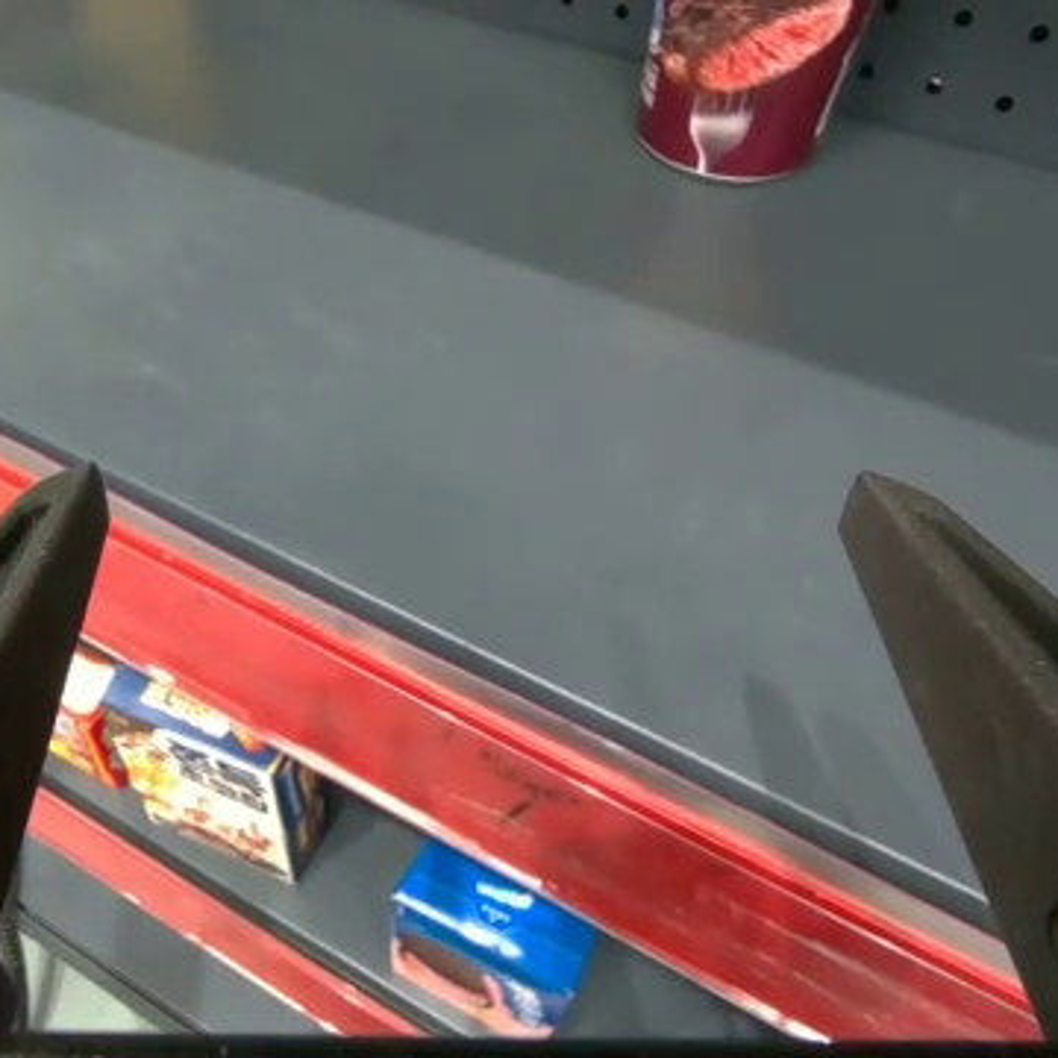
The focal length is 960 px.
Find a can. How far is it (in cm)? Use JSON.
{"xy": [747, 57], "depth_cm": 34.2}
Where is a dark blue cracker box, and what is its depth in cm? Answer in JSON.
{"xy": [492, 944], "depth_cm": 46.8}
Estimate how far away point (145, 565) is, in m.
0.293
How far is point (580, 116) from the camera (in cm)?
40.6
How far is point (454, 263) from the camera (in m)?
0.345
